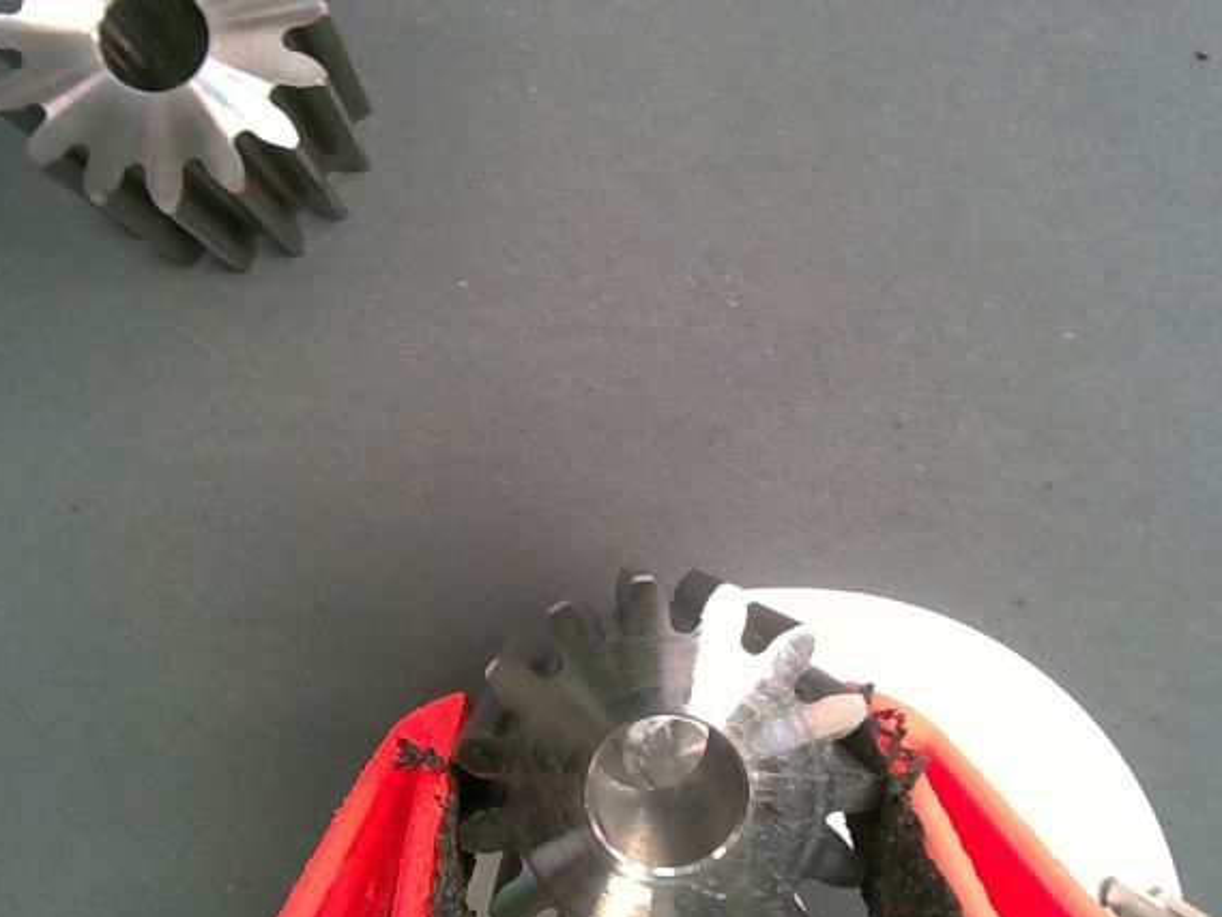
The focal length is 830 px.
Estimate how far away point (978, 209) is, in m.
0.145
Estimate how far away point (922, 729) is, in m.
0.081
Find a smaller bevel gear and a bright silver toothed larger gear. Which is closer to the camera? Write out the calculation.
Smaller bevel gear: at (602, 784), depth: about 7.9 cm
Bright silver toothed larger gear: at (196, 117), depth: about 11.4 cm
Depths: 7.9 < 11.4
Closer: smaller bevel gear
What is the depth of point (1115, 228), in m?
0.146
